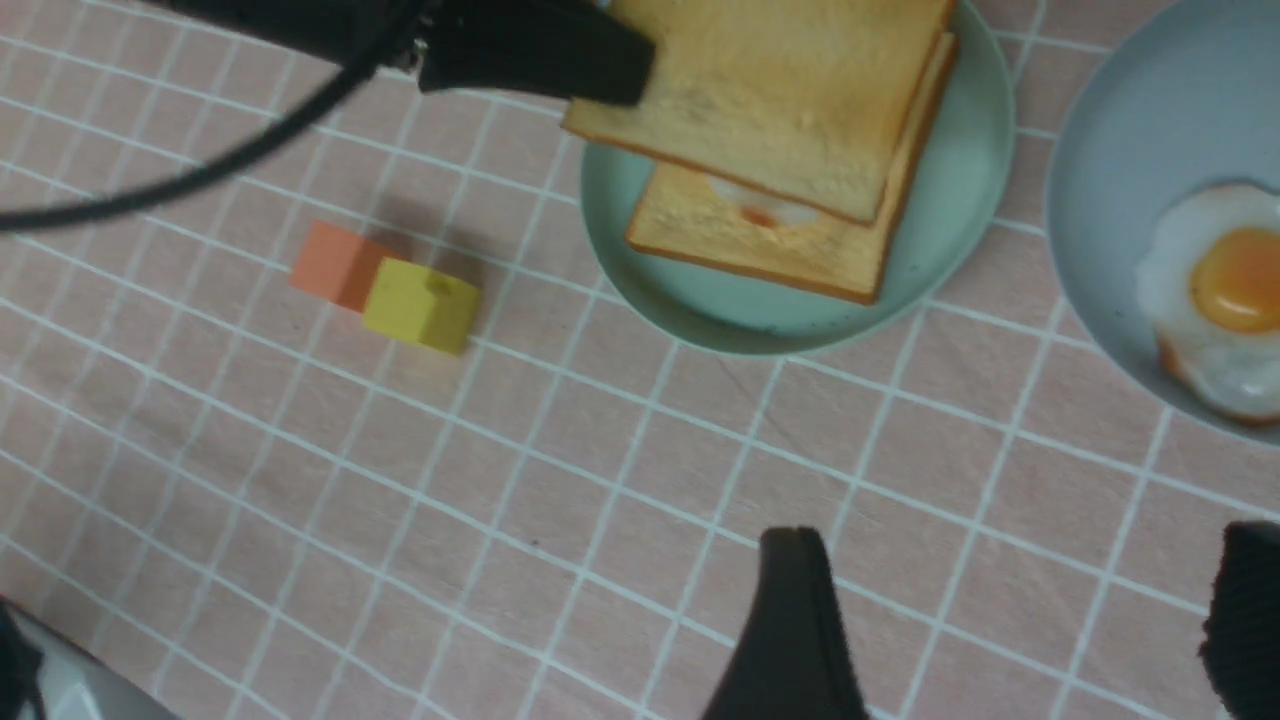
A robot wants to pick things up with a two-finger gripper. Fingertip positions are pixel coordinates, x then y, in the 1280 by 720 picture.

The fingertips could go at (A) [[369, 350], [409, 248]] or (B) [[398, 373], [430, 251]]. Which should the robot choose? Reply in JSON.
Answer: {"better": "B", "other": "blocked"}

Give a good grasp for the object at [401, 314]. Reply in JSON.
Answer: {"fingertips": [[385, 384], [488, 243]]}

